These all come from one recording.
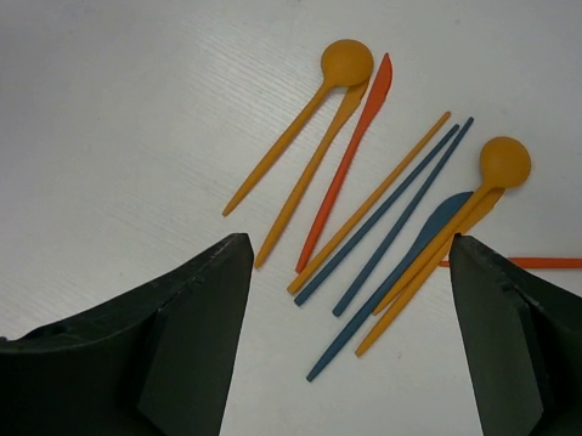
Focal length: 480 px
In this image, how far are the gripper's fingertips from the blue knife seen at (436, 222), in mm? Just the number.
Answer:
230
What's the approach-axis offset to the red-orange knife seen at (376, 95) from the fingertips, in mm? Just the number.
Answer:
220
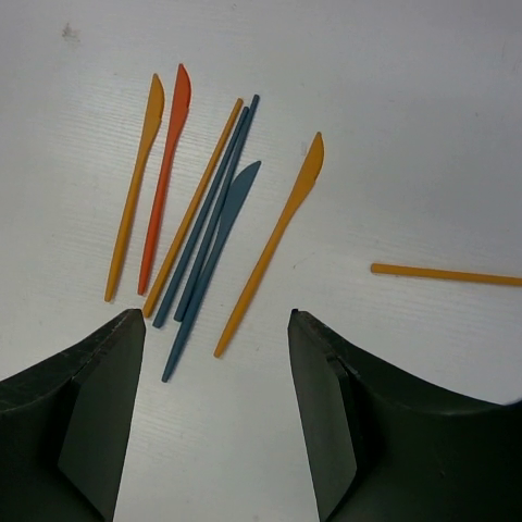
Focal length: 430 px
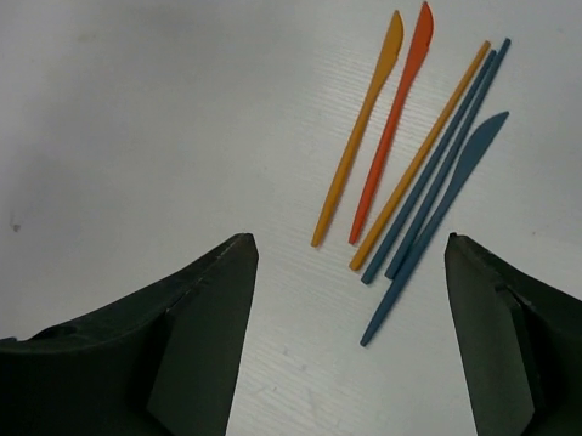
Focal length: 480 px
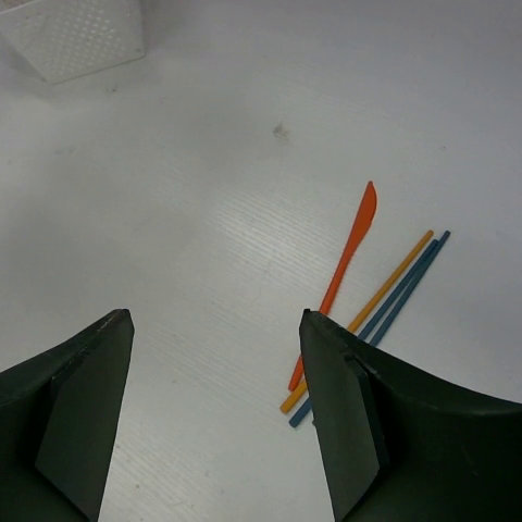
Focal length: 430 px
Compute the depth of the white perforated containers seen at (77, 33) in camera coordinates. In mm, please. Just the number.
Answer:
420
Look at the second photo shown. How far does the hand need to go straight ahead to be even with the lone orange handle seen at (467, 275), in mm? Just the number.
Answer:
109
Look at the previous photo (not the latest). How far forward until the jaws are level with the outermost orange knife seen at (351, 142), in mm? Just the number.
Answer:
169
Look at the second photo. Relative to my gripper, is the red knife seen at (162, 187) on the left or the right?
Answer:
left
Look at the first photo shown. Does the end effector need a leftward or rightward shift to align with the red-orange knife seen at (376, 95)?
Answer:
right
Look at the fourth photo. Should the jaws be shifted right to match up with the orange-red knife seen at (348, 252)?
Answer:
Yes.
